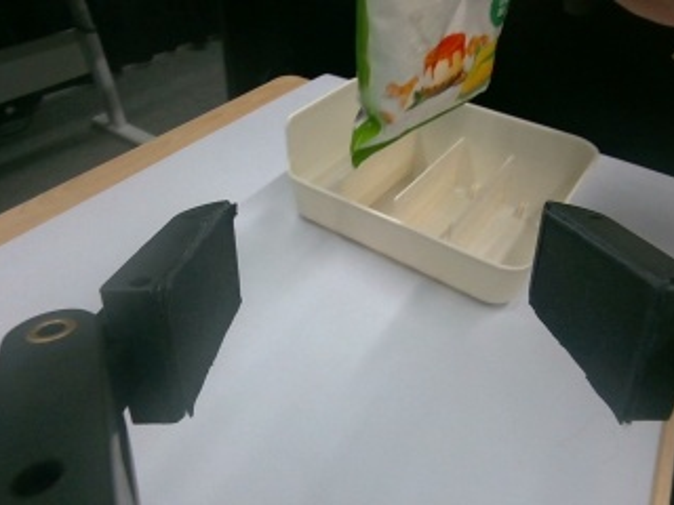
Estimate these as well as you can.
At what distance from the camera does the tray at (407, 226) appear (cm)? Leave out the unit.
34.2
What depth does the camera see point (150, 451) at (cm)? Leave out the unit.
27.0
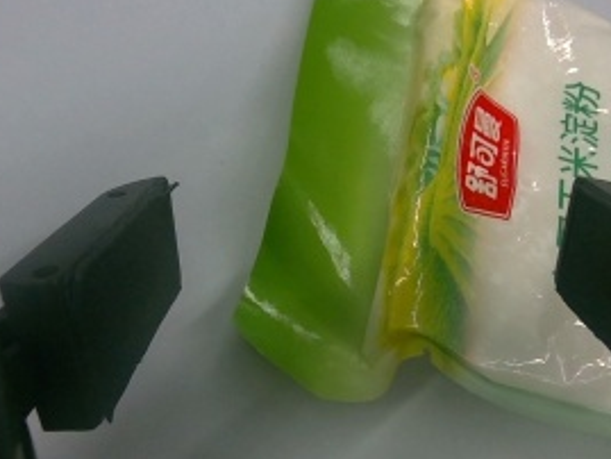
At what distance from the camera does the starch bag at (539, 194) appear (cm)? Leave out the unit.
12.7
What depth does the camera see point (568, 101) at (cm)? Leave out the unit.
14.3
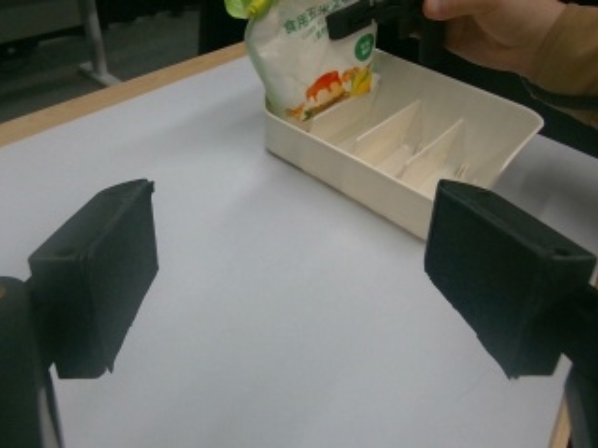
At what distance from the camera does the pouch at (313, 58) appear (cm)? Leave out the unit.
37.5
What depth does the camera see point (501, 239) at (cm)? Leave out the unit.
8.5
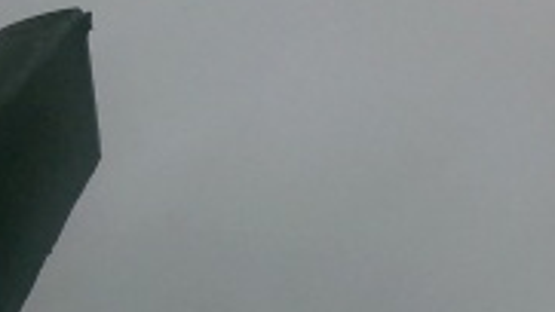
At what distance from the camera does point (145, 126) appear (cm)? Leave out the unit.
23.5
What depth does the camera see point (252, 151) at (cm)? Leave out the unit.
23.3
